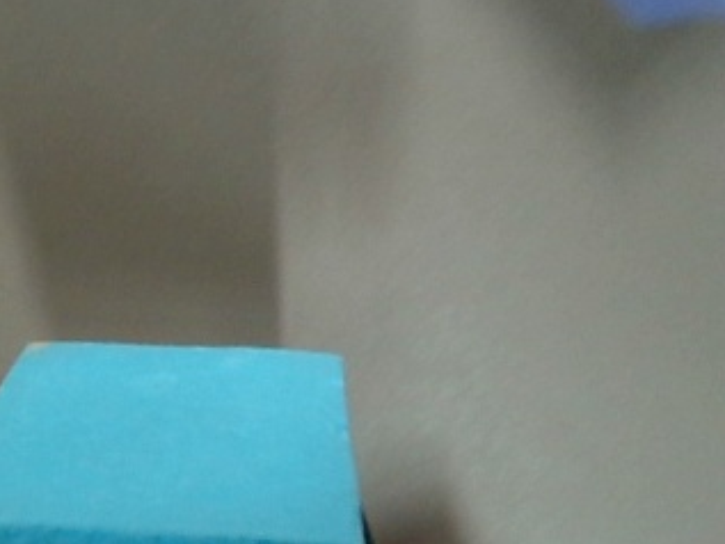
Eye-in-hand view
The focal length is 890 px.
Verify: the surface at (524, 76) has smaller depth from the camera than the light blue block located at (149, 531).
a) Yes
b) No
b)
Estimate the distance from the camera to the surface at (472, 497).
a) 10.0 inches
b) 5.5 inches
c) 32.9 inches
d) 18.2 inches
a)
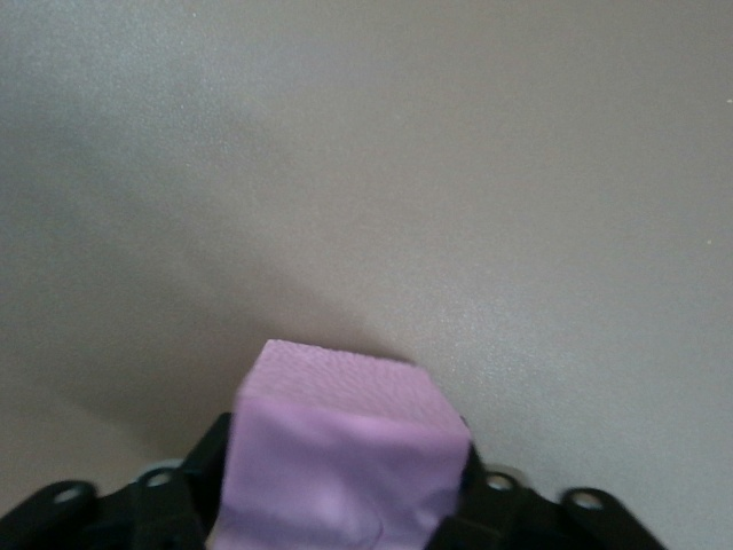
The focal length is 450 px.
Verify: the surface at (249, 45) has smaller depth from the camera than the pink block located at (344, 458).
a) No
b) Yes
a)
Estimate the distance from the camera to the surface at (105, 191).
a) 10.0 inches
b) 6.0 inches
b)
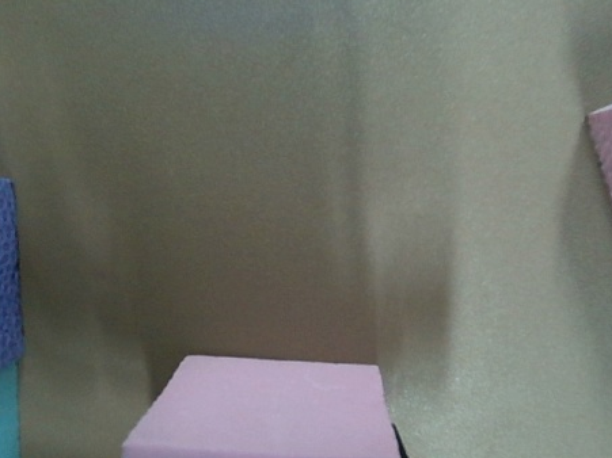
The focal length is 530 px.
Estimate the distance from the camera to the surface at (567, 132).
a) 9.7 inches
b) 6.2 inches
b)
